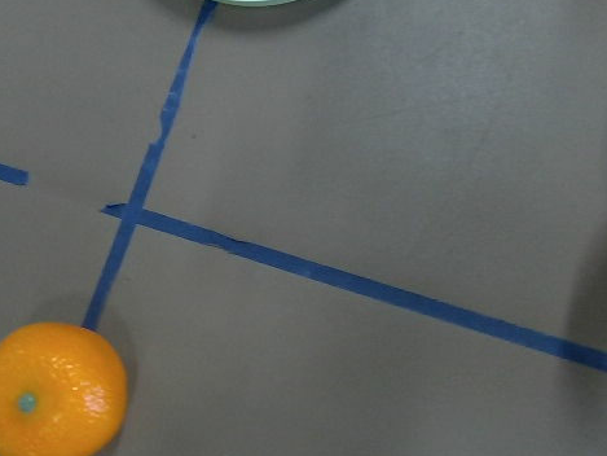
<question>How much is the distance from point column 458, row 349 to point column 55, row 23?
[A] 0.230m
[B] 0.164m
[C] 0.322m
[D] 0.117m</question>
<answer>C</answer>
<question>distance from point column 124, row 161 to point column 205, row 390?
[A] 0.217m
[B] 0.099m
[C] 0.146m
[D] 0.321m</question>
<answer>C</answer>
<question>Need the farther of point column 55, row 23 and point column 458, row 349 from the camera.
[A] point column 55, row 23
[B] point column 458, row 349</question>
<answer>A</answer>
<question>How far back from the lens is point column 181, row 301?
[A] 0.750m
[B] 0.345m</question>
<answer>B</answer>
